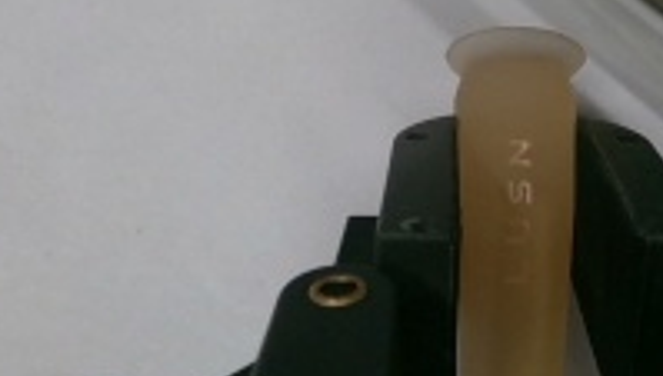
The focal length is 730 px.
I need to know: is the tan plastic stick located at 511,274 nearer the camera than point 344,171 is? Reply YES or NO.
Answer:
YES.
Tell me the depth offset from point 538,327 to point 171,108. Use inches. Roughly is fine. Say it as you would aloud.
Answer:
Two inches.
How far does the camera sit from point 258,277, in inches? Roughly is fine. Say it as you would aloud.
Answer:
Five inches.
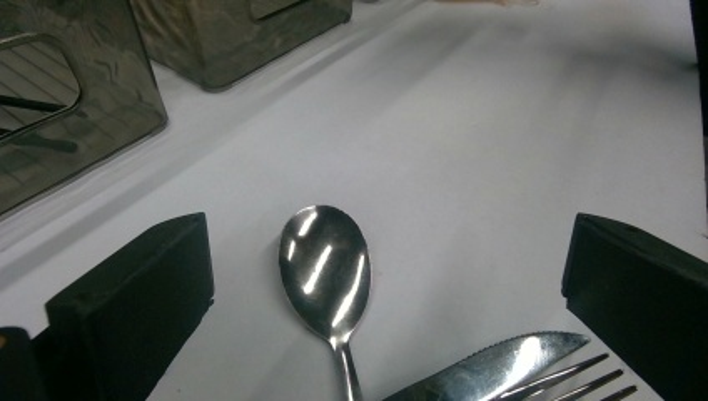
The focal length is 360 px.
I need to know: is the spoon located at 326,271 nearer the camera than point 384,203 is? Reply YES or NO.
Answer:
YES.
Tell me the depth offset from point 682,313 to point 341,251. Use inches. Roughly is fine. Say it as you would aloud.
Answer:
Three inches.
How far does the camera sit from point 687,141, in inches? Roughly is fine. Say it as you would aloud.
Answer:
Nine inches.
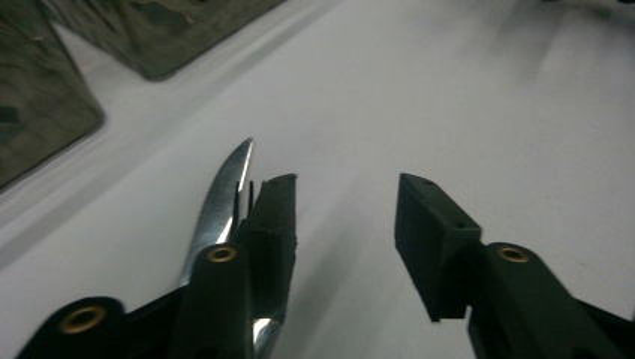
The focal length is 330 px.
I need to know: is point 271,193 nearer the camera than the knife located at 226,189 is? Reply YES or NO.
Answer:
YES.
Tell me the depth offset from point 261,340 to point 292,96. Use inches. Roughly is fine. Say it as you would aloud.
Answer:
Four inches.
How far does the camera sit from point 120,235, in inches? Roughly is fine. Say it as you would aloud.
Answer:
Five inches.
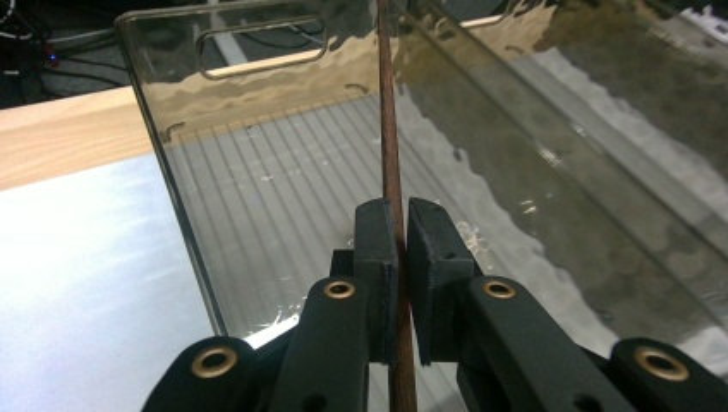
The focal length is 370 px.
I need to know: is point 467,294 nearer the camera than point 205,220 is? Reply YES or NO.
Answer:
YES.
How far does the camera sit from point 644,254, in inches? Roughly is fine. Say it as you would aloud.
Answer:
Six inches.
